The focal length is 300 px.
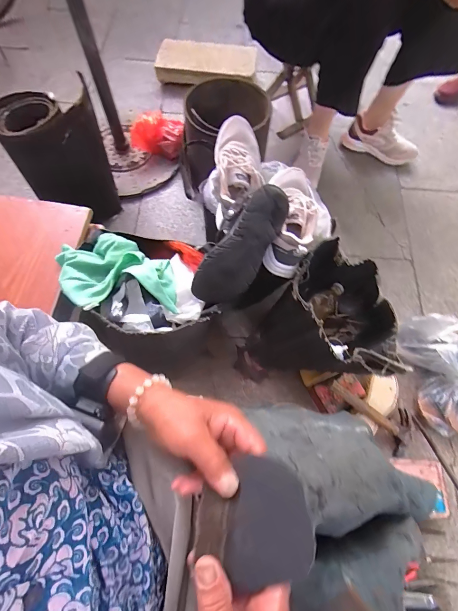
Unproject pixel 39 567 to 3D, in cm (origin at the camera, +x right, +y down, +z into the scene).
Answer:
(-12.5, 17.4, 18.8)

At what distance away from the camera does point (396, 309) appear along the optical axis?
0.85 meters

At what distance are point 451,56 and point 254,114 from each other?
1.674 ft

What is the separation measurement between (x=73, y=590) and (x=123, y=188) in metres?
1.05

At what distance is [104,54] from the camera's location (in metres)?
1.40

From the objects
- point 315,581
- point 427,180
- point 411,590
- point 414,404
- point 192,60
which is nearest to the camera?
point 315,581

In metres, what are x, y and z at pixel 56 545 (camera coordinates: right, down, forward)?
(-0.121, 0.169, 0.199)

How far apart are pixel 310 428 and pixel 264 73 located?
139.8 centimetres

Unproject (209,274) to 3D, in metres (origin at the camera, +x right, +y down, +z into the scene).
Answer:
(-0.036, -0.058, 0.572)

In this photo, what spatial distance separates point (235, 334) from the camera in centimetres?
80.1

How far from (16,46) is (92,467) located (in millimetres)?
2094

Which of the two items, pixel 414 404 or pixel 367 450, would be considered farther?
pixel 414 404

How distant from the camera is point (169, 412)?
0.862ft

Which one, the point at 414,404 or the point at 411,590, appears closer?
the point at 411,590

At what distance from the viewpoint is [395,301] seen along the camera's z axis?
33.50 inches

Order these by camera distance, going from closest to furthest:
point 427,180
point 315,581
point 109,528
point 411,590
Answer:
1. point 109,528
2. point 315,581
3. point 411,590
4. point 427,180

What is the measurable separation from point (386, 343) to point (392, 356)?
43mm

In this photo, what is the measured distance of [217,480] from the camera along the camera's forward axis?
0.777 ft

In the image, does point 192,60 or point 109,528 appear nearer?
point 109,528

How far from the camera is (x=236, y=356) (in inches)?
30.80

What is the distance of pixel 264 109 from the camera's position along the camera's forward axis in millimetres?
804

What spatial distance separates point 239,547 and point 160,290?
433mm

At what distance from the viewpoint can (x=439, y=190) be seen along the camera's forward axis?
1.00 meters
